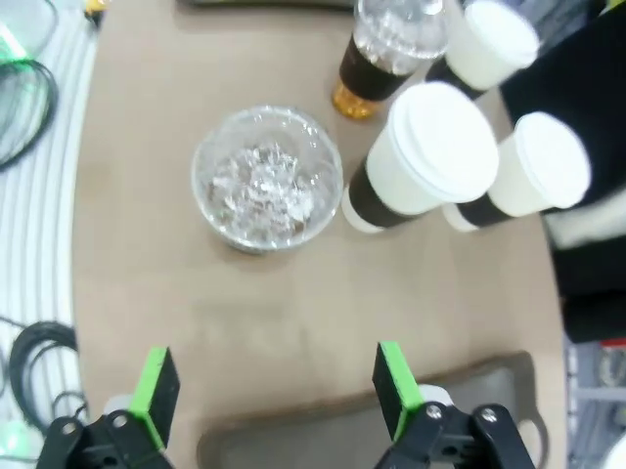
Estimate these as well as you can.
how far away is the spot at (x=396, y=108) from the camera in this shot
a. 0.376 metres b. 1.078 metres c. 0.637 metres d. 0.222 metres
d
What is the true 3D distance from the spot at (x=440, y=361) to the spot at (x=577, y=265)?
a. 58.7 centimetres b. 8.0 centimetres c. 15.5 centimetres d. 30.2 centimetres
d
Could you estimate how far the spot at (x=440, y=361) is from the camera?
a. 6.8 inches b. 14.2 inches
b
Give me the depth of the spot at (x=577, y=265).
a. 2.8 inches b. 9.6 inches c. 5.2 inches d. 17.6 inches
d
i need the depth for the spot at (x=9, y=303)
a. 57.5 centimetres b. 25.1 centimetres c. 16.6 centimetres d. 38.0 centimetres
d
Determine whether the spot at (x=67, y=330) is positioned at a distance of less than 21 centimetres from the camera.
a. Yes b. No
b
